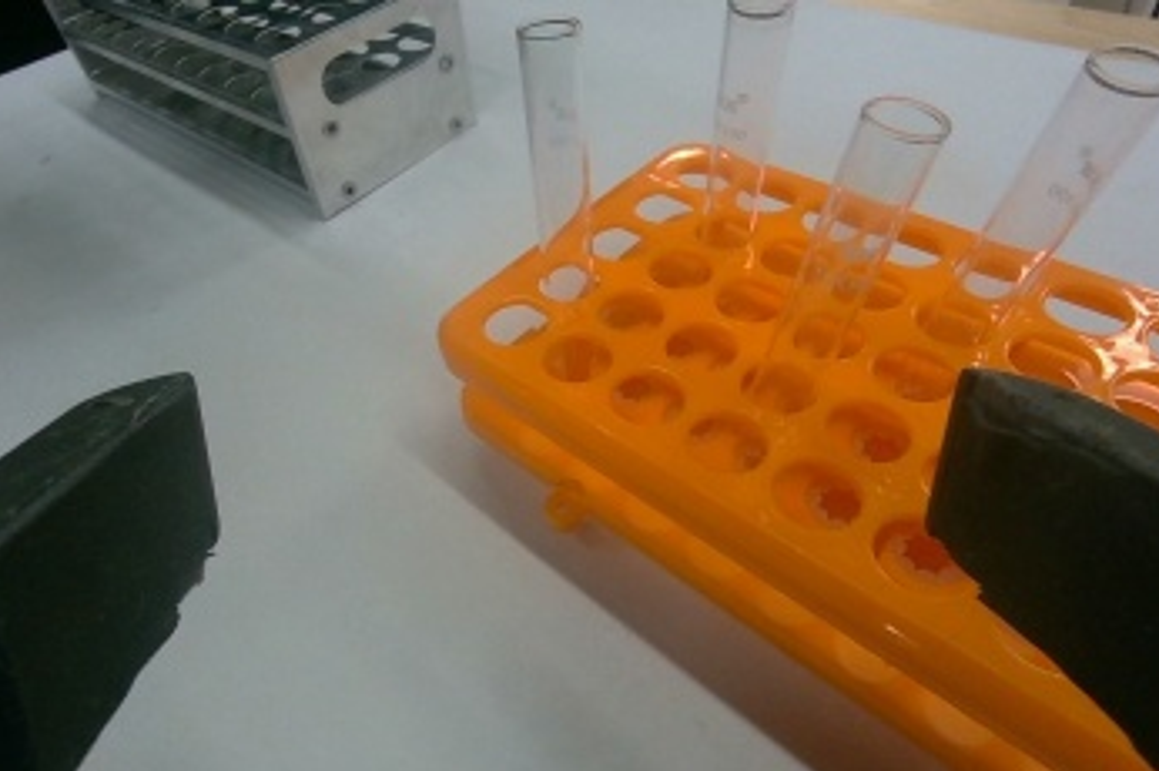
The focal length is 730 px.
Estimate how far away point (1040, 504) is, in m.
0.072
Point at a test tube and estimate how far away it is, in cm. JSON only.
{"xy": [1123, 88], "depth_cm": 12.5}
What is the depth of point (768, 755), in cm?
16.5
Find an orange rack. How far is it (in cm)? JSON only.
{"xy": [768, 504], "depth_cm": 15.2}
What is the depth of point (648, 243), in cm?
21.7
